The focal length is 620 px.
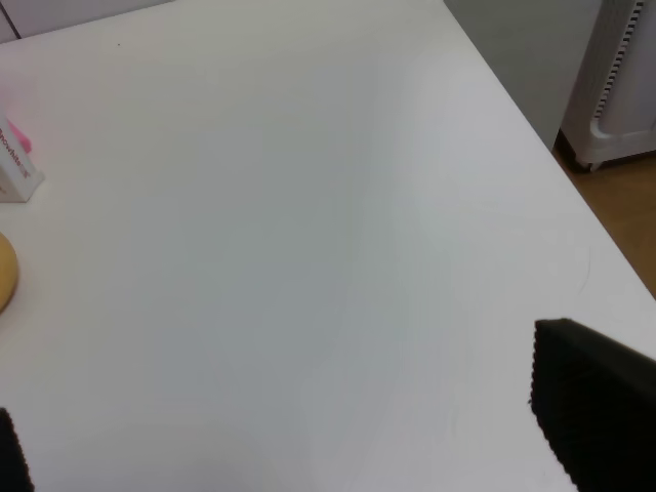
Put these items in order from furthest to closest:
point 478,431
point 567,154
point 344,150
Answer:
point 567,154 → point 344,150 → point 478,431

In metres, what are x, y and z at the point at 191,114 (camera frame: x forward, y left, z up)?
(0.568, 0.126, 0.120)

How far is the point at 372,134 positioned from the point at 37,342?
0.312 meters

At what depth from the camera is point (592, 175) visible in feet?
5.007

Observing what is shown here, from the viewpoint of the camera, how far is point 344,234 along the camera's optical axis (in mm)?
477

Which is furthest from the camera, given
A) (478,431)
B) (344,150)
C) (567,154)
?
(567,154)

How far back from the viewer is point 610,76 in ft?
4.173

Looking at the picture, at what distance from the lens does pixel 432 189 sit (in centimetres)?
50.6

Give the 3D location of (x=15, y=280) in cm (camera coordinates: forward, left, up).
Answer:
(43.9, 21.9, -2.3)

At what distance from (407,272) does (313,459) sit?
152mm

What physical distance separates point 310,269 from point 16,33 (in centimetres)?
43.2

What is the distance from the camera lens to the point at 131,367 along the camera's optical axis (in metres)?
0.408

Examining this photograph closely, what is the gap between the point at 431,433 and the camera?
1.232 feet

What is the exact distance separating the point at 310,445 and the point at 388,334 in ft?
0.299

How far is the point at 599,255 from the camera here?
1.512 ft

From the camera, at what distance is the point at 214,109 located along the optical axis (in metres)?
0.572

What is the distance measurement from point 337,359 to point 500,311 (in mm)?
118

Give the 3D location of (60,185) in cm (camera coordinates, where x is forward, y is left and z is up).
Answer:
(51.0, 21.8, 5.0)

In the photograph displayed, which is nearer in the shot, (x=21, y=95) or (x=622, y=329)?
(x=622, y=329)

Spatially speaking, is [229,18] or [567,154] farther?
[567,154]

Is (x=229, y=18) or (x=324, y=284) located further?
(x=229, y=18)

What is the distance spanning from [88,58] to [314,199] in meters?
0.293

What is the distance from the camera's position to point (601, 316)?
1.397ft
